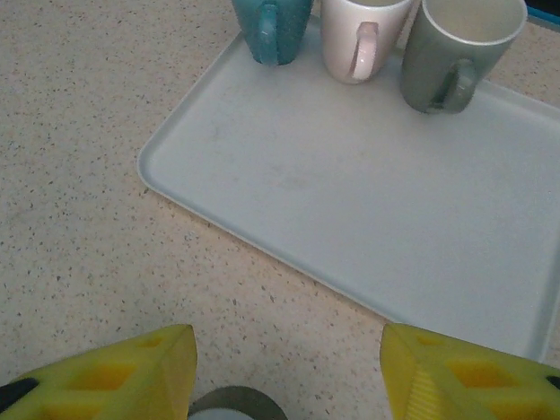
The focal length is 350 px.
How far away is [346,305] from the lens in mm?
289

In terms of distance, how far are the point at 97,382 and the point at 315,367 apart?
0.749 ft

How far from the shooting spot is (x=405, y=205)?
12.56 inches

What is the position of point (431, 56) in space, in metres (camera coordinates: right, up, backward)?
(0.124, 0.126, -0.286)

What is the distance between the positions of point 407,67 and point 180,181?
0.776 feet

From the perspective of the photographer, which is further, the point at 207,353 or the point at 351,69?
the point at 351,69

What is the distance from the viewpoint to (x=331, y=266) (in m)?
0.30

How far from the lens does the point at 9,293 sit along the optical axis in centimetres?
29.8

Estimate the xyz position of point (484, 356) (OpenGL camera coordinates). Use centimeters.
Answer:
(4.1, -3.0, -7.0)

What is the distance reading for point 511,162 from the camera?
1.094ft

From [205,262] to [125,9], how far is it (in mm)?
338

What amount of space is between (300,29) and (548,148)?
270mm

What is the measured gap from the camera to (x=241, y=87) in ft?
1.23

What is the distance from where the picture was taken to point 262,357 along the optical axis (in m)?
0.28

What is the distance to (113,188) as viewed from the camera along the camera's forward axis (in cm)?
33.5

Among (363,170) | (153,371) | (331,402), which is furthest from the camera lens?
(363,170)

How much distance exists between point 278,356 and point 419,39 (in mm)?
281

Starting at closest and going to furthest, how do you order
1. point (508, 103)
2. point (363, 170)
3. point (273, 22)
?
point (273, 22)
point (363, 170)
point (508, 103)

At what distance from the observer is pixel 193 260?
1.006 ft

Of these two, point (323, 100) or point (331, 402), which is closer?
point (331, 402)

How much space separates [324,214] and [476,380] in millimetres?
249

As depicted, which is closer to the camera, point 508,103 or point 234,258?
point 234,258

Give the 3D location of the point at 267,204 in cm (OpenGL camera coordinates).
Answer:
(-1.1, 0.5, -32.3)
